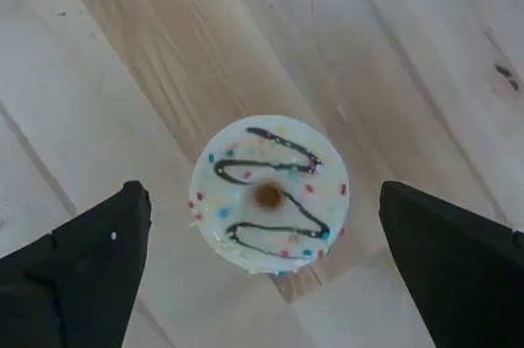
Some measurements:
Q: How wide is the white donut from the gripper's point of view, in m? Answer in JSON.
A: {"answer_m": 0.046}
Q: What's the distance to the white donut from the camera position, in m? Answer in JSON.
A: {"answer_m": 0.114}
